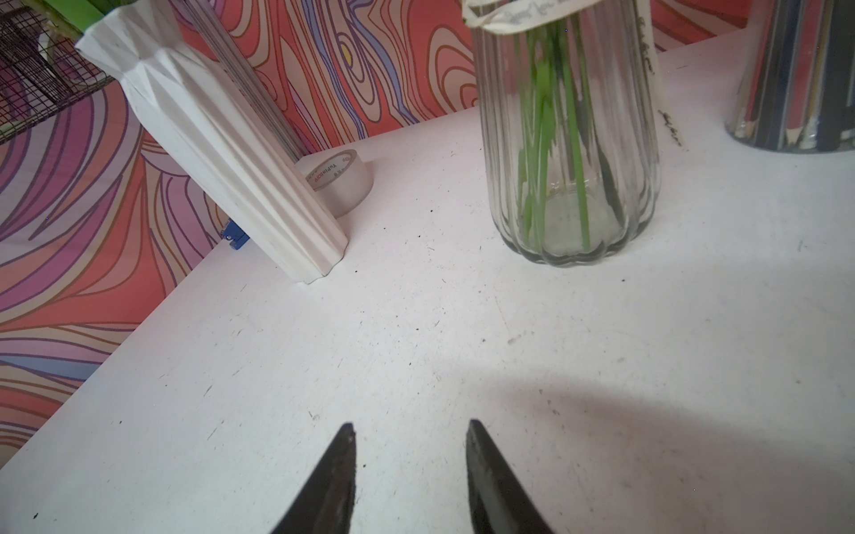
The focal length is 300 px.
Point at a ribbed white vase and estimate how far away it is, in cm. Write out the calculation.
Position in the image: (222, 153)
Edge pixels: (184, 171), (253, 111)
Size in pixels = √((253 - 184)² + (171 - 111)²) = 91 px
Physical size ≈ 7.8 cm
Distance from the camera = focal length × physical size / size in pixels = 300 × 7.8 / 91 = 25.7 cm
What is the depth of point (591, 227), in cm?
18.6
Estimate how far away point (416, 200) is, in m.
0.36
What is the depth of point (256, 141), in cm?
27.0
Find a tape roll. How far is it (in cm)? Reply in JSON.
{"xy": [344, 182], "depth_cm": 40.5}
